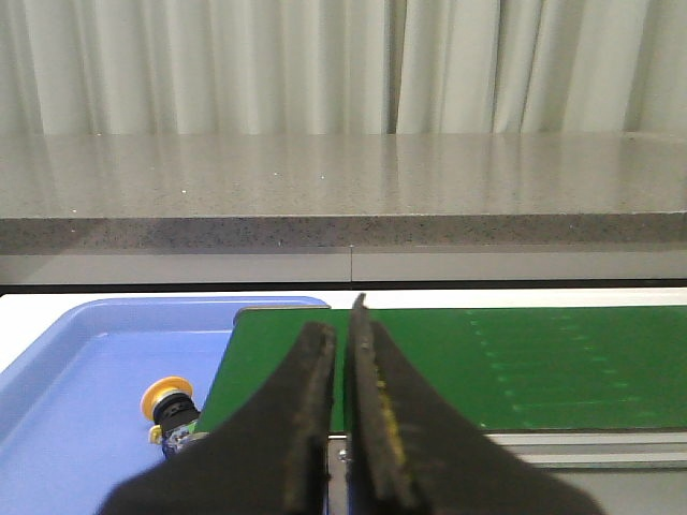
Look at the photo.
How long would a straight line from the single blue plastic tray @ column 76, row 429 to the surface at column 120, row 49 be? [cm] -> Approximately 92.1 cm.
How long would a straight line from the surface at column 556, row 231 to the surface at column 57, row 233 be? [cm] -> Approximately 57.9 cm.
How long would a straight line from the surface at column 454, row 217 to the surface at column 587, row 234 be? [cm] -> Approximately 15.6 cm.
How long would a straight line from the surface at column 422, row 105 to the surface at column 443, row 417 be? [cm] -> Approximately 116.8 cm.
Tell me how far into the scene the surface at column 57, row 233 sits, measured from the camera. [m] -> Approximately 0.615 m.
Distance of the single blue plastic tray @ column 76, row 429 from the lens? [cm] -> Approximately 40.4 cm.
